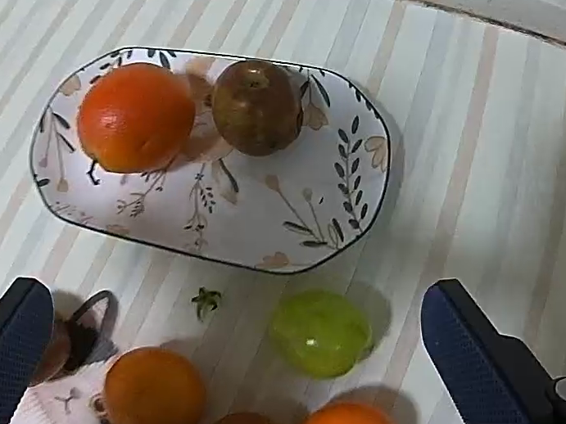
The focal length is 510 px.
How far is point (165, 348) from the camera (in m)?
0.299
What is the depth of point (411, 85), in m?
0.384
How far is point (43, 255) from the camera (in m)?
0.375
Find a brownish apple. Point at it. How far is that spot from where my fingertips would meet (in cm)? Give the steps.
Where the fingertips would meet: at (239, 285), depth ≈ 12.9 cm
Brownish apple: at (256, 106), depth ≈ 32.8 cm
Forward = object depth − fingertip depth = 32.8 − 12.9 = 19.9 cm
Right of the fingertips ≈ 1.3 cm
Down from the fingertips ≈ -6.2 cm
Total distance = √(forward² + right² + down²) = √(19.9² + 1.3² + (-6.2)²) = 20.9 cm
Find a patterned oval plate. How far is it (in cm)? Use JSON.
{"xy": [321, 236], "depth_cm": 32.9}
